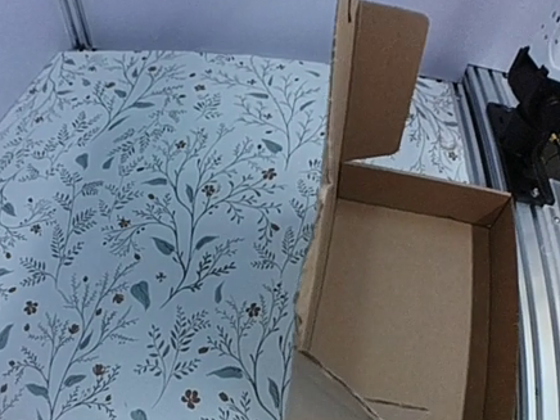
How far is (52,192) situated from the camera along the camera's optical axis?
50.3cm

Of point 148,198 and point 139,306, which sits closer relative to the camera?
point 139,306

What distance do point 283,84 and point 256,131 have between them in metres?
0.117

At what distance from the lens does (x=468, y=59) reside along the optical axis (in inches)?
27.98

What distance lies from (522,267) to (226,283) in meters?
0.339

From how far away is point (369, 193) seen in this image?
0.457 metres

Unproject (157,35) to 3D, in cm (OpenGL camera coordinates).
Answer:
(-22.5, 33.2, -76.0)

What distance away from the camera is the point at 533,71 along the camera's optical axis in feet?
1.514

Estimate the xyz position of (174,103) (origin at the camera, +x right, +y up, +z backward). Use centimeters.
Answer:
(-15.2, 15.6, -61.3)

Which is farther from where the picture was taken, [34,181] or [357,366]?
[34,181]

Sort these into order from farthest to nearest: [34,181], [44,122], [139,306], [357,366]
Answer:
[44,122]
[34,181]
[139,306]
[357,366]

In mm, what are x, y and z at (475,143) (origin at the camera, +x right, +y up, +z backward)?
(283, 97, -586)

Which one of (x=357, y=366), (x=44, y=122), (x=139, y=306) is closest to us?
(x=357, y=366)

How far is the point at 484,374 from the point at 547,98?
335 millimetres

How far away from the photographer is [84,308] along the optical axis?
0.406 m

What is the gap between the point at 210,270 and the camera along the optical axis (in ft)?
1.450

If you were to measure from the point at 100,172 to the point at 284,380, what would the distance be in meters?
0.343

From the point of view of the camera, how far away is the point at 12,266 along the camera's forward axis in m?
0.431

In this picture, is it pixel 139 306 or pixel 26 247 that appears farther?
pixel 26 247

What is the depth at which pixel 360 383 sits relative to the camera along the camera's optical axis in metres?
0.360

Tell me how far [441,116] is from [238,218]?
13.79 inches

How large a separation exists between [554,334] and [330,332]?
0.255 meters

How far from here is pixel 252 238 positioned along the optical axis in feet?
1.541
